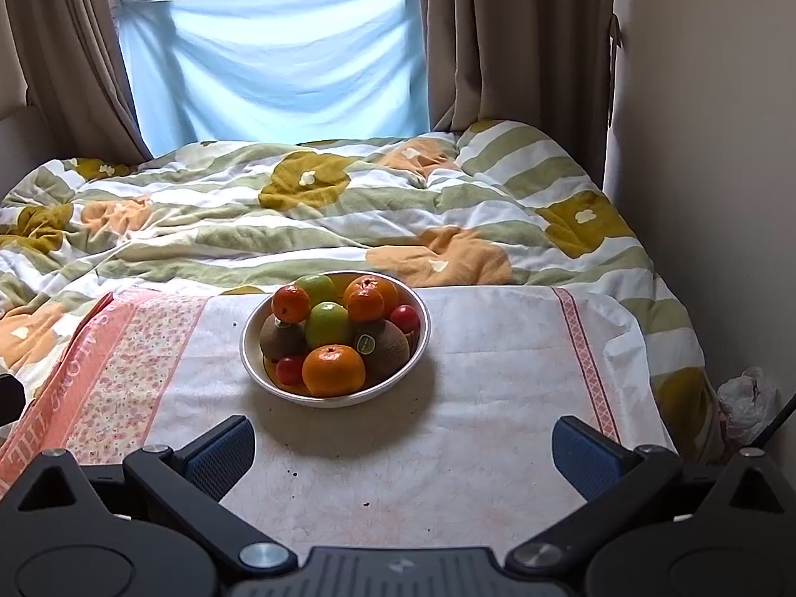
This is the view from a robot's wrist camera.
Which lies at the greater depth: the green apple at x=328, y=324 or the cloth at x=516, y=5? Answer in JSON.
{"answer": "cloth"}
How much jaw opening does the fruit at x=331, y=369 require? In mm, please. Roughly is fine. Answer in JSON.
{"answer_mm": 59}
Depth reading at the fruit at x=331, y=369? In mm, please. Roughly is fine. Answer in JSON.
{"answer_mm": 421}
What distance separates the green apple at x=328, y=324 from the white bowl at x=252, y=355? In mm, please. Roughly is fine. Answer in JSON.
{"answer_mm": 91}
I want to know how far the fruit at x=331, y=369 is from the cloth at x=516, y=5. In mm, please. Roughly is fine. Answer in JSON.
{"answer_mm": 1249}
